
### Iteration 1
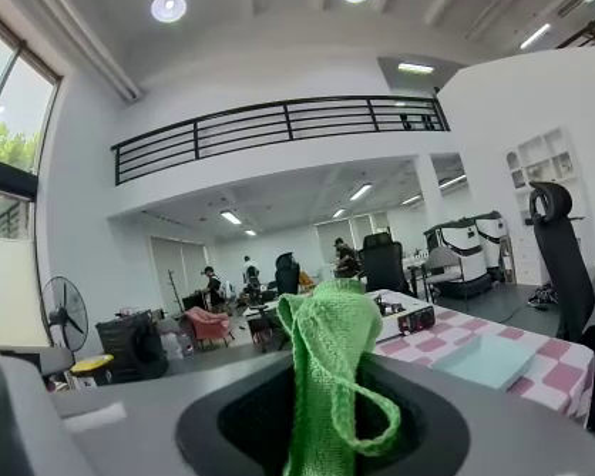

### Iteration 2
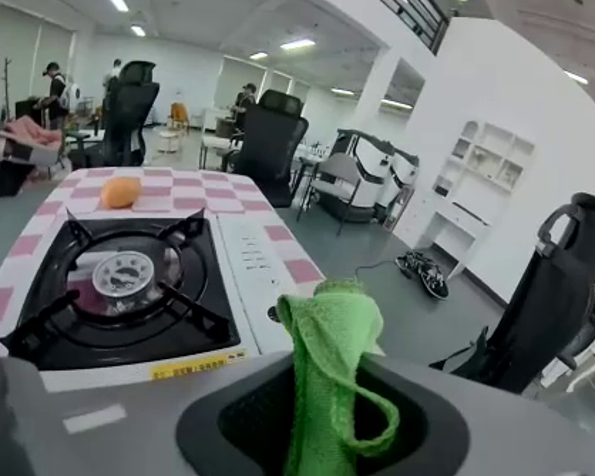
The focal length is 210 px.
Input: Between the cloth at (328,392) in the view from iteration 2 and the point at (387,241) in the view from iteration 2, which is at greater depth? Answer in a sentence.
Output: Between the cloth at (328,392) in the view from iteration 2 and the point at (387,241) in the view from iteration 2, the more distant from the lens is the point at (387,241) in the view from iteration 2.

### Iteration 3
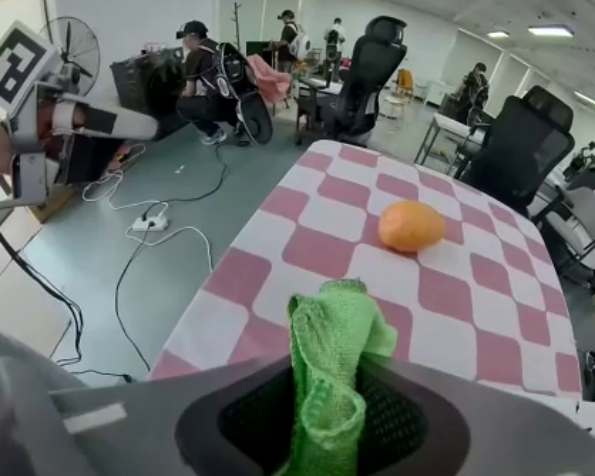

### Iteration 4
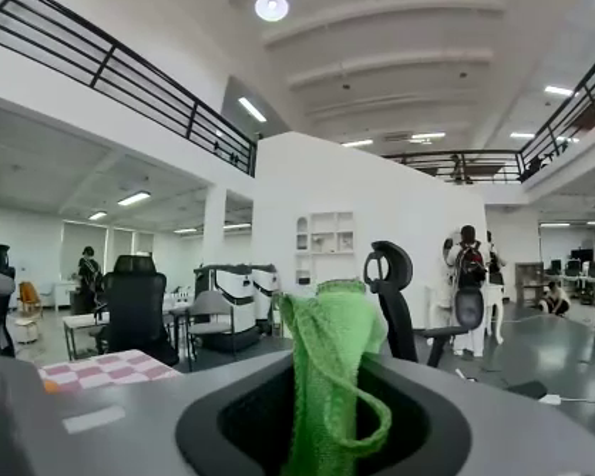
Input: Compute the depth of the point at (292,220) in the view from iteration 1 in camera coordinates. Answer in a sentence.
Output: The distance between the lens and the point at (292,220) in the view from iteration 1 is 674 cm.
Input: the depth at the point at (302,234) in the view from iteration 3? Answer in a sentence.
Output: The estimated depth of the point at (302,234) in the view from iteration 3 from the camera is 28 cm.
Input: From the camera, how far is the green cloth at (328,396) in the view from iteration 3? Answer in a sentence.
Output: The distance between the lens and the green cloth at (328,396) in the view from iteration 3 is 7 cm.
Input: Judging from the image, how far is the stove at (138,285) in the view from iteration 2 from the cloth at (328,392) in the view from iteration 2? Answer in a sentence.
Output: distance from the stove at (138,285) in the view from iteration 2 to the cloth at (328,392) in the view from iteration 2 is roughly 21 cm
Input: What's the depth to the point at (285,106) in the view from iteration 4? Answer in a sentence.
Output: Along the camera's viewing axis, the point at (285,106) in the view from iteration 4 is 563 cm out.
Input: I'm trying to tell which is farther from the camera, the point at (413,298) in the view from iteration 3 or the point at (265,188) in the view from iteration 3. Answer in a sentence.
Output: When the point at (413,298) in the view from iteration 3 and the point at (265,188) in the view from iteration 3 are compared by camera distance, the farther is the point at (265,188) in the view from iteration 3.
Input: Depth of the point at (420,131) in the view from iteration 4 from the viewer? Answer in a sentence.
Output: Relative to the camera, the point at (420,131) in the view from iteration 4 sits at a depth of 661 cm.
